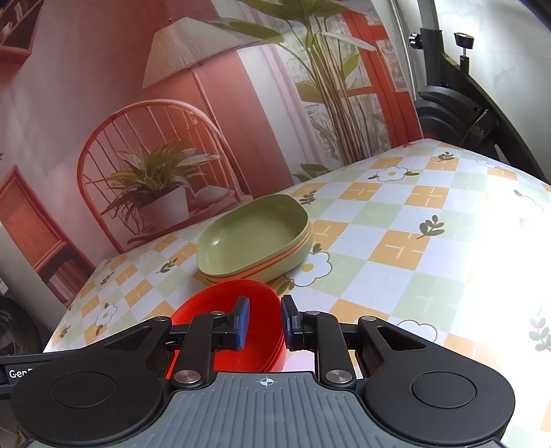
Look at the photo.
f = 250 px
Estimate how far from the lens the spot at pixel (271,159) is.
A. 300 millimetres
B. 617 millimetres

B

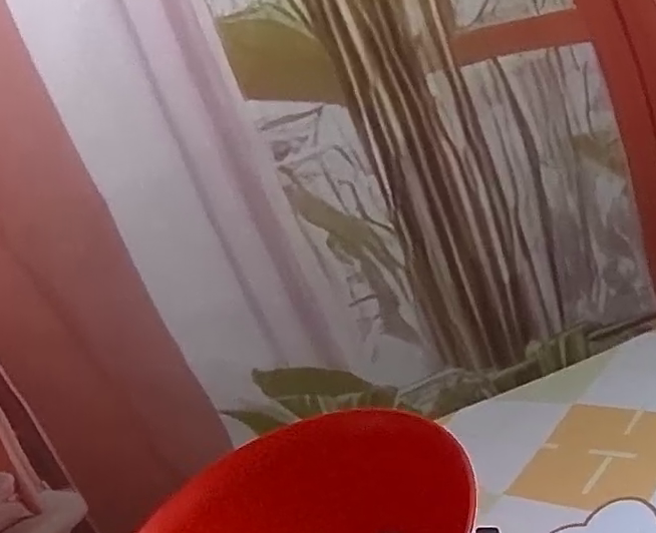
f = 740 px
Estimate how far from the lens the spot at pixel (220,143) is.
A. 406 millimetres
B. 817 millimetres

A

